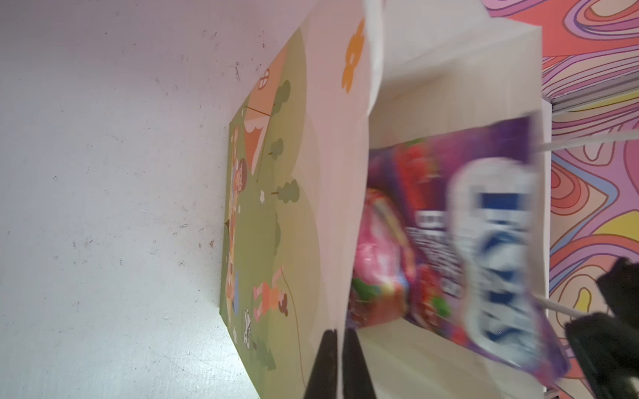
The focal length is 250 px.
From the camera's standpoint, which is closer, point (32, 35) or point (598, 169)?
point (32, 35)

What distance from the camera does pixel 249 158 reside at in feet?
0.623

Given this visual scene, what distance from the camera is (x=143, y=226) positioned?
27.8 centimetres

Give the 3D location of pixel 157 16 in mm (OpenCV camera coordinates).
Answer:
(-179, -189, 293)

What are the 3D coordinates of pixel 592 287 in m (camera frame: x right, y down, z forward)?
(0.681, 0.206, 0.589)

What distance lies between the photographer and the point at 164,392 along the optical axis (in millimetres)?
279

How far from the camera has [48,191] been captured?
0.822 ft

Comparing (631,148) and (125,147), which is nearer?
(125,147)

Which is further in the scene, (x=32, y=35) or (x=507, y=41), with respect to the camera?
(x=32, y=35)

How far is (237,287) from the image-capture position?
7.60 inches

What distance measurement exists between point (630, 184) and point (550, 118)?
229 millimetres

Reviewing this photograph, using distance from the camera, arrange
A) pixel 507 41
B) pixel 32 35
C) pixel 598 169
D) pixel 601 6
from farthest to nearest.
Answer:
pixel 598 169 > pixel 601 6 > pixel 32 35 > pixel 507 41

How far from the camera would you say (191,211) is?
0.975 ft

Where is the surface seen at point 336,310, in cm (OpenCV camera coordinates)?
(0.6, 3.3, 8.0)

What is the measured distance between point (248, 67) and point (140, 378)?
1.147 feet

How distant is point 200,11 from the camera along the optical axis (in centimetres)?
31.2

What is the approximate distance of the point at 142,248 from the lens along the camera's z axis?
277mm

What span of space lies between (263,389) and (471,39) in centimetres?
20.3

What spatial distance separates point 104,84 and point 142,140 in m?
0.059

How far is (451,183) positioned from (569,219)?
786mm

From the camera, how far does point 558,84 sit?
2.106 feet

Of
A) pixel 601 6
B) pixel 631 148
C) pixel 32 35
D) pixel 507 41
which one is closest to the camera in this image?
pixel 507 41

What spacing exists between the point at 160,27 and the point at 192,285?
0.893 ft
